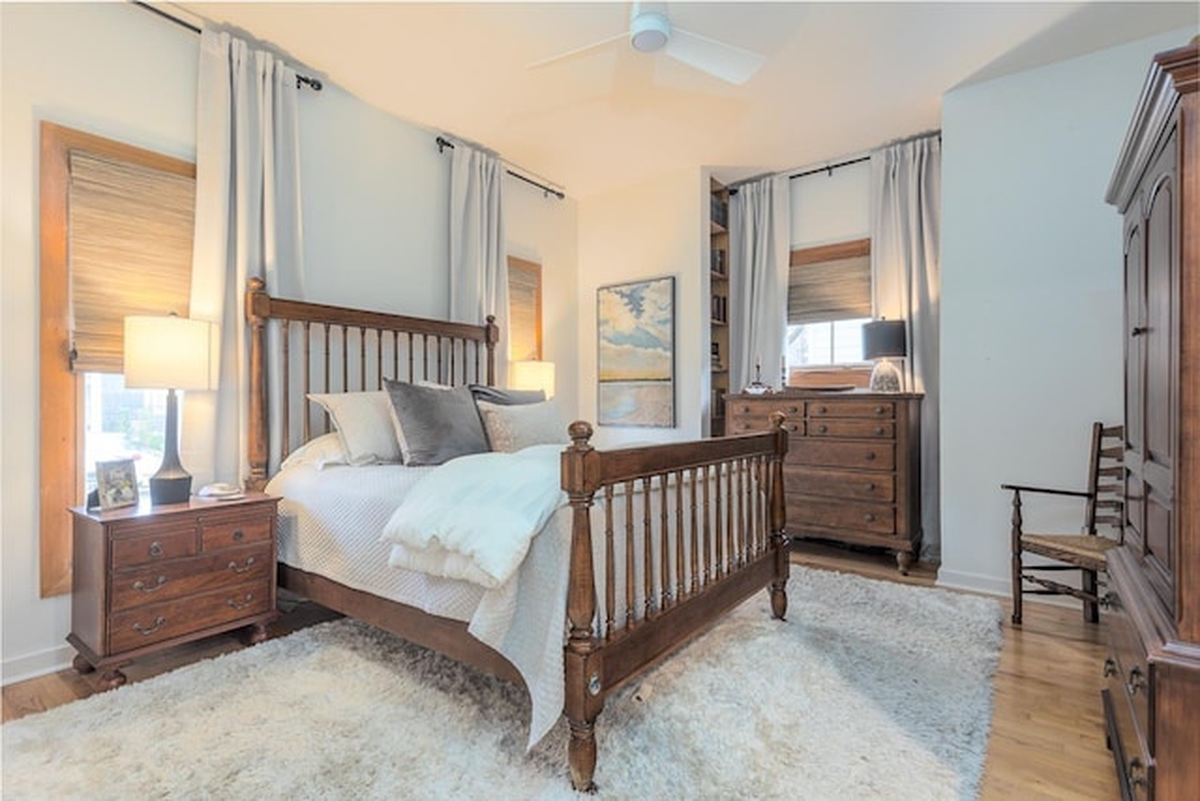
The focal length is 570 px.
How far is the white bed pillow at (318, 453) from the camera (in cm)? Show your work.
Opposite edges: (280, 465), (346, 453)
Real size ≈ 32.0 cm
Size in the image = √((346 − 280)² + (465 − 453)²) = 67 px
Distance from the camera = focal length × real size / size in the image = 570 × 32.0 / 67 = 272.2 cm
